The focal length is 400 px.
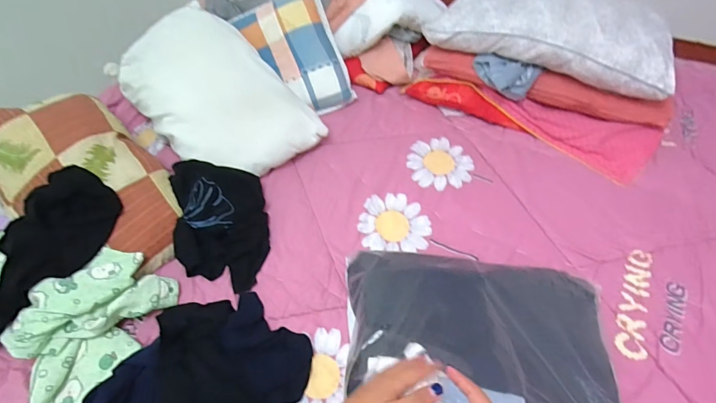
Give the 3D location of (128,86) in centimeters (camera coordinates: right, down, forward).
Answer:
(-63.3, -31.5, 106.7)

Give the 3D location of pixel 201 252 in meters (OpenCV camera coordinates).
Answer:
(-0.349, 0.113, 0.860)

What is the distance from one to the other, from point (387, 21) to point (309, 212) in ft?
1.95

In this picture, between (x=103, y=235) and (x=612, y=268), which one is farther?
(x=612, y=268)

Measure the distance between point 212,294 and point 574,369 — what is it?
0.69 meters

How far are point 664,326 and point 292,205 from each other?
79.8 centimetres

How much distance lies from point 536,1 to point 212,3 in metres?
0.89

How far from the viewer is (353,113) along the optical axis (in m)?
1.18

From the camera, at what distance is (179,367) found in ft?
2.16

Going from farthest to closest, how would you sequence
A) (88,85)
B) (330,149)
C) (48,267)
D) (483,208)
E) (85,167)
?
(88,85) > (330,149) > (483,208) > (85,167) > (48,267)

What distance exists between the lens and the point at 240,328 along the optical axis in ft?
2.50

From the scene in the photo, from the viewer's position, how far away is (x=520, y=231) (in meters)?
0.96

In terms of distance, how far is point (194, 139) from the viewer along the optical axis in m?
0.96

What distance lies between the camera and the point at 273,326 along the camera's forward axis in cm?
80.0

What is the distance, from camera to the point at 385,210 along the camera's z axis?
982 millimetres

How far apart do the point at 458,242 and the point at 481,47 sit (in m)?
0.50

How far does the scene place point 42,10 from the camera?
1.11 meters

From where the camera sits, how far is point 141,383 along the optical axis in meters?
0.64

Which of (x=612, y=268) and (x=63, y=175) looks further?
(x=612, y=268)

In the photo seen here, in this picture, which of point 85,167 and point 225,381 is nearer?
point 225,381

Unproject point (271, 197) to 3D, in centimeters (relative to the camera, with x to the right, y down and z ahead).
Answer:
(-22.0, -0.9, 99.7)

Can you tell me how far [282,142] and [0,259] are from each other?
699 millimetres

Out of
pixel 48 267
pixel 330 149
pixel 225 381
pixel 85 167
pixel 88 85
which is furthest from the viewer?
pixel 88 85
